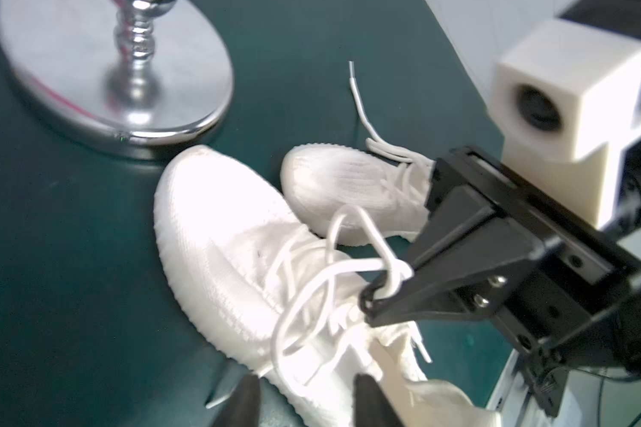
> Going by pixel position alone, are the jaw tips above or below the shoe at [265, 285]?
below
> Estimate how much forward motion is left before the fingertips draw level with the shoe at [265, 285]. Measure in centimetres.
7.9cm
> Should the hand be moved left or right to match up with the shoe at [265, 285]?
left
